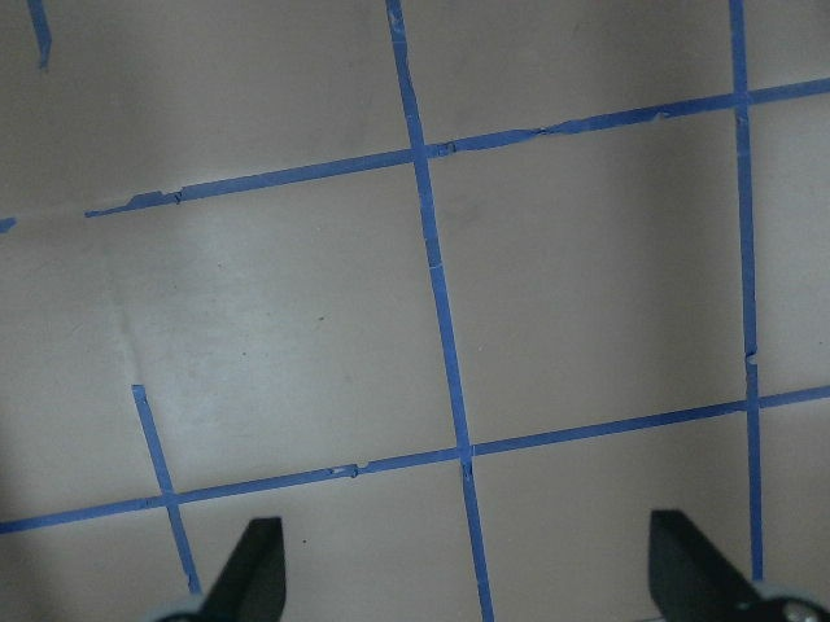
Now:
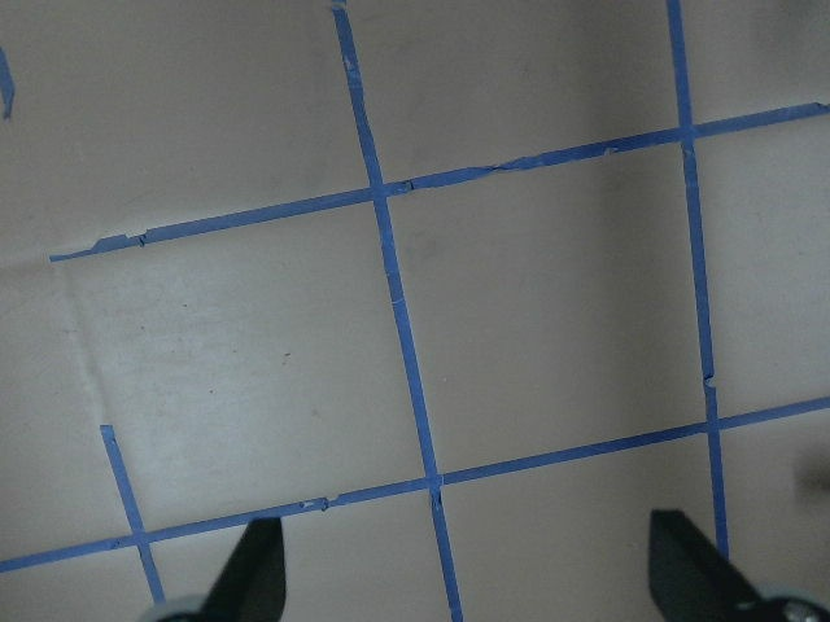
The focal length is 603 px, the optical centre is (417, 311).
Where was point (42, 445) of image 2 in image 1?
[73, 403]
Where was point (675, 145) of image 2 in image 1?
[728, 112]
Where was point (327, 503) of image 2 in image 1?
[357, 470]
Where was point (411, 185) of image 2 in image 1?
[453, 147]
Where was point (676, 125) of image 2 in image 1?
[730, 90]
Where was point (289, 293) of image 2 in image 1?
[325, 256]
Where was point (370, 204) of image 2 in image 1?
[410, 165]
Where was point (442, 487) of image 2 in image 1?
[474, 458]
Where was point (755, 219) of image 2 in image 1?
[808, 192]
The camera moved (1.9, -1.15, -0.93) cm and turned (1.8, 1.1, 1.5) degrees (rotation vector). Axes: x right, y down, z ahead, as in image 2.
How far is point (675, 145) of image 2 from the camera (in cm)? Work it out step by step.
In image 1: (728, 112)
Lens distortion: small
Corrected for the turn = (728, 112) rotated by (-1.8, -1.1, -1.5) degrees = (706, 127)
Parallax in x = 706 - 675 = 31 px
Pixels from centre = 706 - 417 = 289 px
Depth = (focal length * move right - pixels from centre * move ahead) / parallax = (603 * 1.9 - 289 * (-0.93)) / 31 = (1145.7 - (-268.77)) / 31 = 1414.47 / 31 = 45.6 cm
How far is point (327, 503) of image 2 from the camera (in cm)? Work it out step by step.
In image 1: (357, 470)
Lens distortion: small
Corrected for the turn = (357, 470) rotated by (-1.8, -1.1, -1.5) degrees = (349, 492)
Parallax in x = 349 - 327 = 22 px
Pixels from centre = 349 - 417 = -68 px
Depth = (focal length * move right - pixels from centre * move ahead) / parallax = (603 * 1.9 - (-68) * (-0.93)) / 22 = (1145.7 - 63.24) / 22 = 1082.46 / 22 = 49.2 cm
